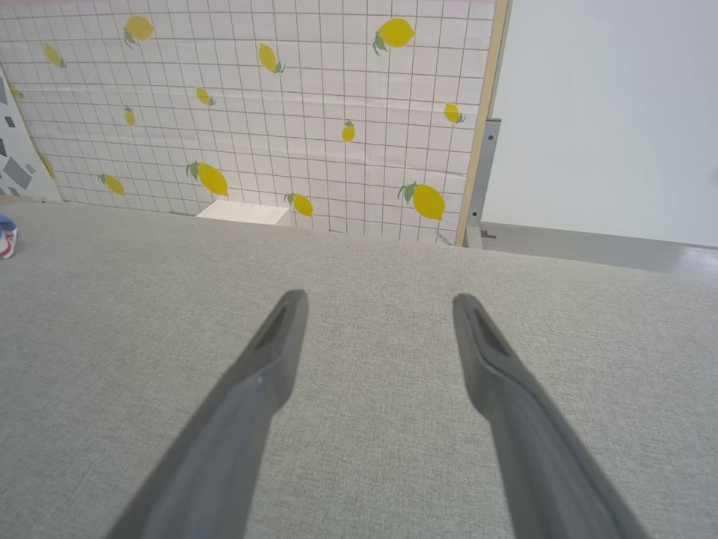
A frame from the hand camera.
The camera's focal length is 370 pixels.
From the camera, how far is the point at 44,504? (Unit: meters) It's roughly 0.200 m from the lens.
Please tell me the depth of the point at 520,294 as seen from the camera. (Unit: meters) Looks like 0.357 m.
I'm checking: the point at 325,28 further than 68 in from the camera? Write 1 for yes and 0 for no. 0
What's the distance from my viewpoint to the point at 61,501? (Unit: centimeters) Approximately 20.2 cm.
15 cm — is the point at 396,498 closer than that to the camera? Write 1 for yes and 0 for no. 0
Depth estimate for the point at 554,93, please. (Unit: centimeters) Around 88.5 cm.
